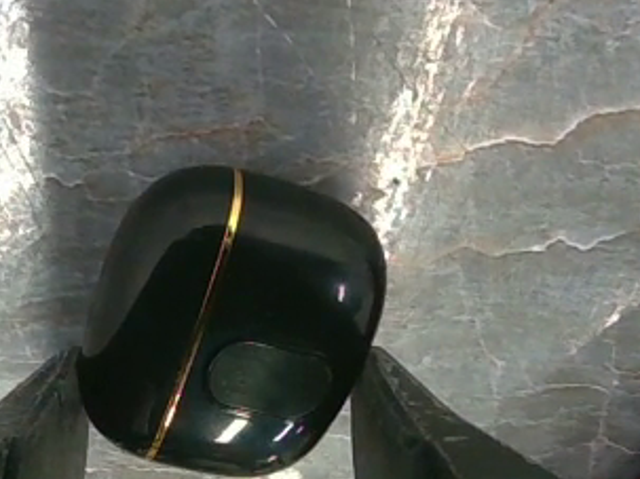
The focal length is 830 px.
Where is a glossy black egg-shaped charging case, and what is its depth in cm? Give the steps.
Location: (235, 309)
Opposite edges: (186, 467), (276, 179)
Size in the image = sqrt((276 - 186)^2 + (467 - 179)^2) = 302 px
Physical size: about 4.9 cm
Distance from the camera = focal length * physical size / size in the image = 830 * 4.9 / 302 = 13.5 cm
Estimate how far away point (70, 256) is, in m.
0.14
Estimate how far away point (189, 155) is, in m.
0.14
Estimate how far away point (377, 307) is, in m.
0.13
